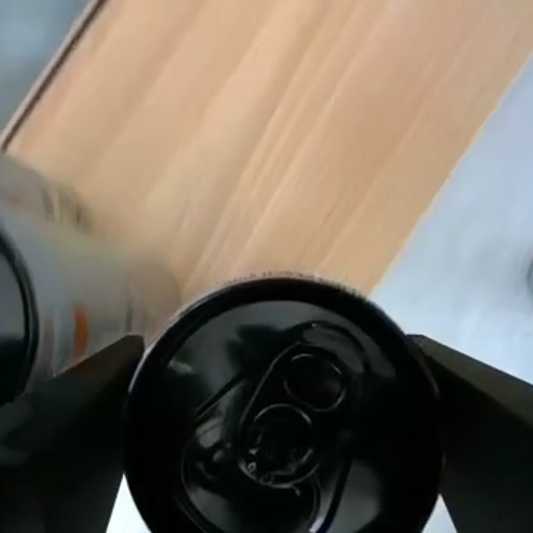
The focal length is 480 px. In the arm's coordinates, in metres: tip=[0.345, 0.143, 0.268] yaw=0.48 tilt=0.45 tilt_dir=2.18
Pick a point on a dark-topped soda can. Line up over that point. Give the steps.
Dark-topped soda can: at (287, 409)
Going straight down, the gripper lands at: (267, 354)
Error right in the image ≈ 0.003 m
Error up in the image ≈ -0.009 m
Image right, in the arm's axes = (cos(yaw), sin(yaw)) = (cos(0.48), sin(0.48)) = (0.887, 0.462)
Image up, in the arm's axes = (-sin(yaw), cos(yaw)) = (-0.462, 0.887)
Move = error right × image right + error up × image up = 0.003 × (0.887, 0.462) + (-0.009) × (-0.462, 0.887) = (0.007, -0.007) m
Target = tip + move = (0.345, 0.143) + (0.007, -0.007) = (0.352, 0.136) m
Length of the move = √(0.007² + (-0.007)²) = 0.010 m
Lined up already (within 0.02 m)? 0.010 < 0.02, so yes
